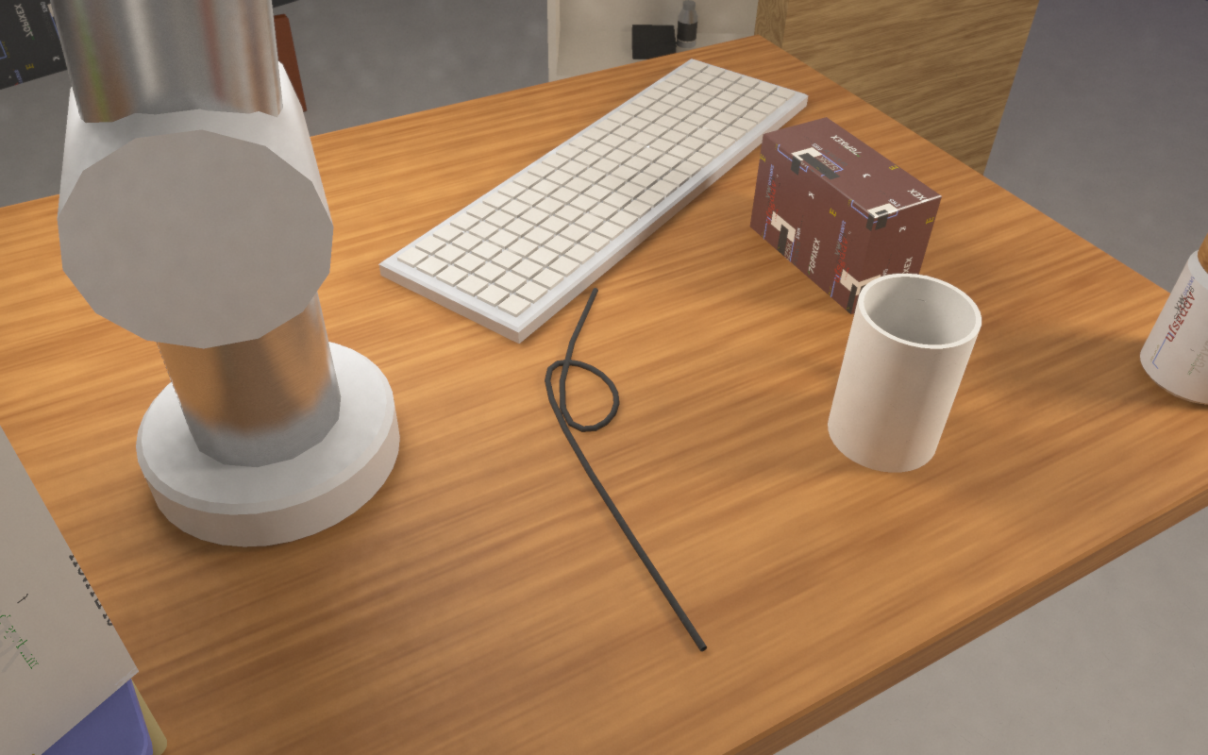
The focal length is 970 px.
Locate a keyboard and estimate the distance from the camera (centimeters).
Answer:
[591, 199], 77.0 centimeters

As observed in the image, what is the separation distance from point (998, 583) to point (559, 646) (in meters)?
0.24

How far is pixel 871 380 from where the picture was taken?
0.55 m

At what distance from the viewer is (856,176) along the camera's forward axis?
0.68 metres

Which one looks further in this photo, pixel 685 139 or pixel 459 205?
pixel 685 139

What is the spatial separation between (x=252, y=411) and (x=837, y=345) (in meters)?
0.38

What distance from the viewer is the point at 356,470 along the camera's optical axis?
53.5 cm

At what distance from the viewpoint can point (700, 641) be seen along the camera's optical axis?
491 millimetres

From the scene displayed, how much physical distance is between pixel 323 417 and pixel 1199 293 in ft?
1.73

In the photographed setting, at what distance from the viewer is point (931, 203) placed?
0.66 m

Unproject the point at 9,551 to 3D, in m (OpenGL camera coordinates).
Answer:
(-0.181, -0.053, -0.297)

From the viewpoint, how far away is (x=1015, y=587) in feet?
1.72

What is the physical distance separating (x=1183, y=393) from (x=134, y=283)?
0.61m

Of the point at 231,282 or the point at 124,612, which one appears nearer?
the point at 231,282

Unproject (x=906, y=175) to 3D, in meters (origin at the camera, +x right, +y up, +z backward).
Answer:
(0.211, 0.141, -0.680)

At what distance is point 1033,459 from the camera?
59.5 centimetres

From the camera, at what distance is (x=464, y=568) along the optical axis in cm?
52.6

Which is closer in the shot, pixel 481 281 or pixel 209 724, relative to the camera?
pixel 209 724
